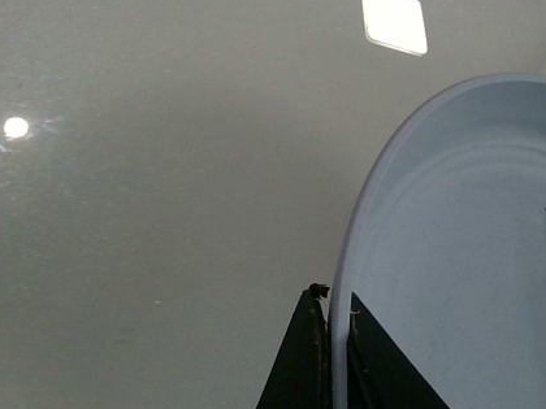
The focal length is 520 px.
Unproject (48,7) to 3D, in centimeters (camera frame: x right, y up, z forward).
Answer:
(-12.0, 10.6, 27.1)

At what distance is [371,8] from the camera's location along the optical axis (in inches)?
14.85

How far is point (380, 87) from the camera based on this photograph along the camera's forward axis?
350 millimetres

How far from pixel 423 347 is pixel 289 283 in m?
0.15

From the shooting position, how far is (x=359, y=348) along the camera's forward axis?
0.08 m

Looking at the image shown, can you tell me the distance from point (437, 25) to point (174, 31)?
21.7 cm

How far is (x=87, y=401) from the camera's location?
215mm

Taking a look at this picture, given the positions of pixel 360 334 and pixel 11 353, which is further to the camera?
pixel 11 353

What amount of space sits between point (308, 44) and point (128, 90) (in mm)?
128

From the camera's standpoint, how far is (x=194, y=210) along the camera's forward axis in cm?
26.1

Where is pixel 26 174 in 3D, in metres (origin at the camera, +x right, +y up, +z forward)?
(-0.113, 0.014, 0.235)

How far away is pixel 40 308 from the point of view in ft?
0.72

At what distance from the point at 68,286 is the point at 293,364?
0.17m

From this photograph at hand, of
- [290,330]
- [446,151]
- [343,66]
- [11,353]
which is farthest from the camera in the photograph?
[343,66]

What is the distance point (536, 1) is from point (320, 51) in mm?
266

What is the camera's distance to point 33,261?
22.3 centimetres

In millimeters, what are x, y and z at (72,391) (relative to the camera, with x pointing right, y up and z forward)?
(-82, -76, 214)

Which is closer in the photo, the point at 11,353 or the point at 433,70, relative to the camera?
the point at 11,353

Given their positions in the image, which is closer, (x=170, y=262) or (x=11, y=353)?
(x=11, y=353)

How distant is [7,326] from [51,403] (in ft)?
0.12

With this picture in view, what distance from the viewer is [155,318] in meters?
0.24

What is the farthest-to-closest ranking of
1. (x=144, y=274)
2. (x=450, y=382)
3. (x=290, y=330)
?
(x=144, y=274) → (x=450, y=382) → (x=290, y=330)

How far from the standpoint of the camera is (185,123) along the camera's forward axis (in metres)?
0.28
